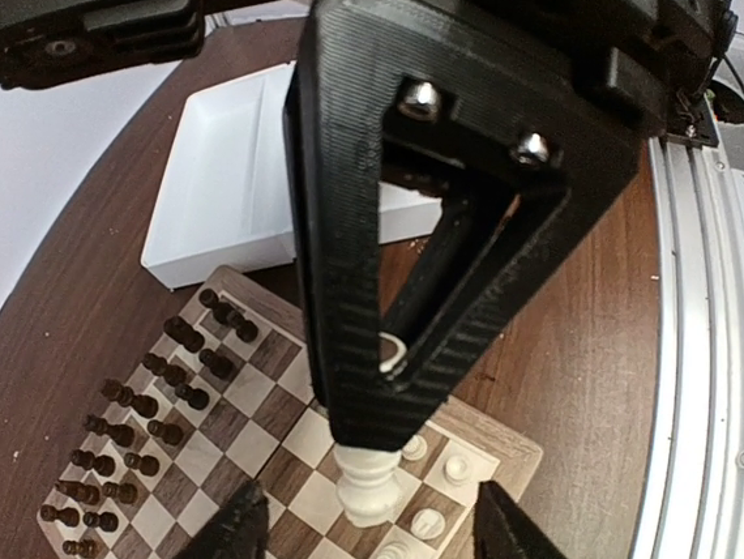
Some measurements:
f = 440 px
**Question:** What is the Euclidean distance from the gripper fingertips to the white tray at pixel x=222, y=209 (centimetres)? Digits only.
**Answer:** 37.9

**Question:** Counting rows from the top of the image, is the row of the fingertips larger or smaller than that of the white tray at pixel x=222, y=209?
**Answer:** Larger.

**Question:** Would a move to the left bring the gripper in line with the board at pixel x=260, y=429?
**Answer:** Yes.

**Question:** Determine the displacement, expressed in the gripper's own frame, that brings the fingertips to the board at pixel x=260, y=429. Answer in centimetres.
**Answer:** left 7.3, down 11.8, forward 14.3

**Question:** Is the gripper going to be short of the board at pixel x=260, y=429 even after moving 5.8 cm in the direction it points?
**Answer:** Yes.

